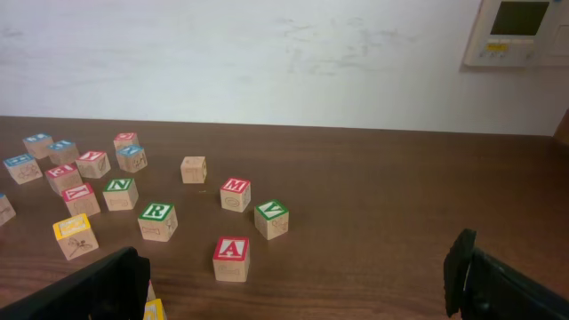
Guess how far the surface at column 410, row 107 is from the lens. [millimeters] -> approx. 604 mm
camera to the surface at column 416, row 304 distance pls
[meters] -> approx. 0.270 m
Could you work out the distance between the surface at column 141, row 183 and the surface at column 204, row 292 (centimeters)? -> approx. 22.5 cm
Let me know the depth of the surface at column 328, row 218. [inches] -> approx. 14.7 in
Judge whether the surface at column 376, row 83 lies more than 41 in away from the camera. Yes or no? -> no
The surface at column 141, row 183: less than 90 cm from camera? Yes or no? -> yes
